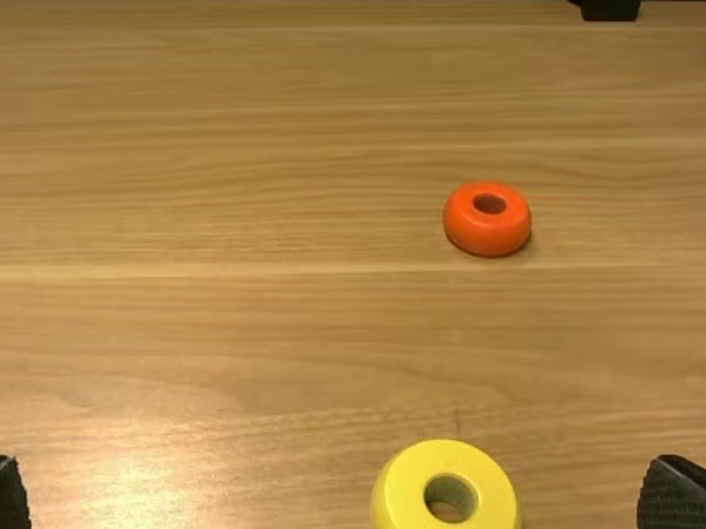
> how far away is the point at <370, 231> from the camera in this shot
Give it in millimeters.
335 millimetres
> whether the point at <375, 287> is farther from the viewer than the point at <142, 9>
nope
> Which of the point at <390, 365> and the point at <141, 198> is at the greater distance from the camera?
the point at <141, 198>
> Estimate the camera's range to the point at <347, 409>. Give it in millimeters.
253 millimetres
> So how far is the point at <375, 287> from the point at <347, 409> in millimeters?
70 millimetres
> Give me the depth of the point at <226, 58>. Give it in millimeters.
478 millimetres
